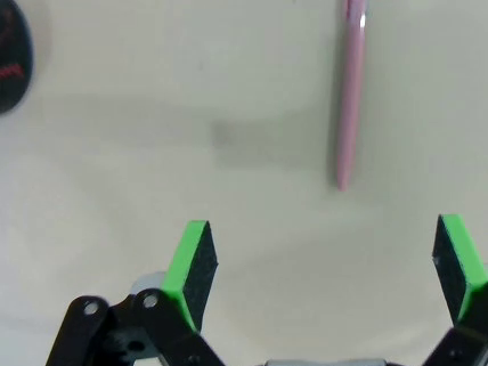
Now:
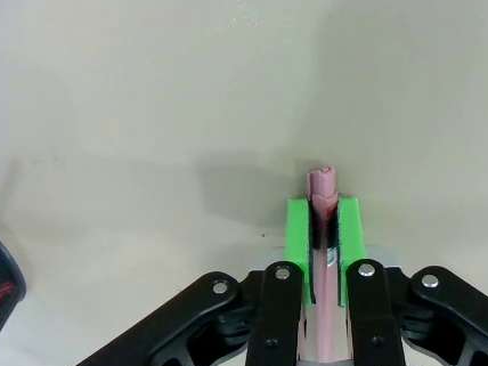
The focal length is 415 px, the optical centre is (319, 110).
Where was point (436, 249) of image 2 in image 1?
[433, 30]
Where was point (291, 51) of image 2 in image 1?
out of view
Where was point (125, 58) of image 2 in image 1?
out of view
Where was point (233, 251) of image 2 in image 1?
[267, 9]
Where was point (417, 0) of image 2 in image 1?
out of view
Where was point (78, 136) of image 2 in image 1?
out of view
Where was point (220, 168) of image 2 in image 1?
out of view
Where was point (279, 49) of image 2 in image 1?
out of view
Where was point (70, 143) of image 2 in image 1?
out of view
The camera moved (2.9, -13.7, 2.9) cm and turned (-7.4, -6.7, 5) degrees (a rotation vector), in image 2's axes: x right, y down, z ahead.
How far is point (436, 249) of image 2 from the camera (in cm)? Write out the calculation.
Same point in image 1: (433, 30)
Lens distortion: too large to triangulate
Depth ~ 17.0 cm
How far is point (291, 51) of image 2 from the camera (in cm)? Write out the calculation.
Same point in image 1: out of view, so can't triangulate
Depth ~ 13.3 cm
